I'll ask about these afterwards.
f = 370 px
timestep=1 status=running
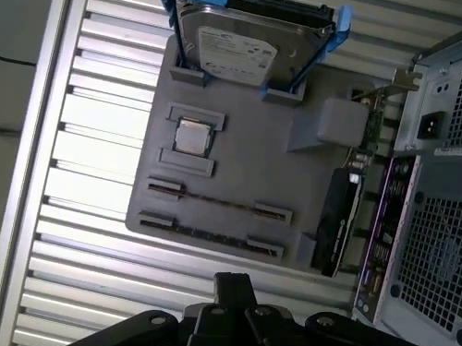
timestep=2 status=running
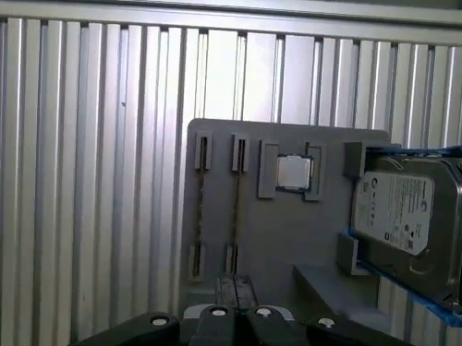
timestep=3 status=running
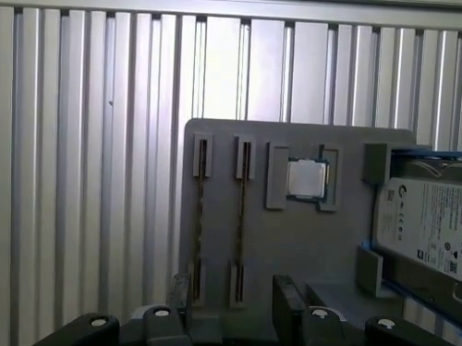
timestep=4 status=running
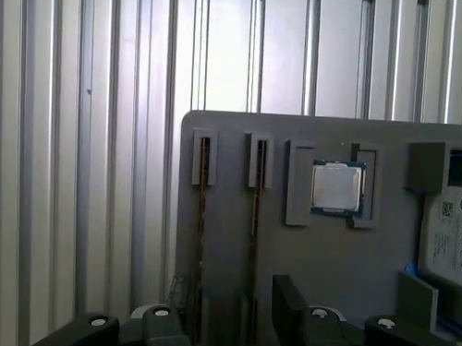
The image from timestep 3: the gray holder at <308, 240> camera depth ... 13.1in.
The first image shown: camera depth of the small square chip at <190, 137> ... 14.2in.
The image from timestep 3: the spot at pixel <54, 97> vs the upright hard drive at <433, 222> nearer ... The upright hard drive at <433, 222>.
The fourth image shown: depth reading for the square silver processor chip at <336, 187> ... 9.9in.
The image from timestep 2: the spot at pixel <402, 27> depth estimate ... 15.1in.
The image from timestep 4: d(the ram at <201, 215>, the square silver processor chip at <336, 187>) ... 3.7in.
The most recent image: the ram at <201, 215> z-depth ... 9.8in.
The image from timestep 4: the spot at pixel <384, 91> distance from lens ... 10.5in.
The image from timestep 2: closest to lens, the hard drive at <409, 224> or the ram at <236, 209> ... The hard drive.
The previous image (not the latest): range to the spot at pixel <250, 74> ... 12.8in.
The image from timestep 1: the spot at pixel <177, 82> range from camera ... 14.3in.
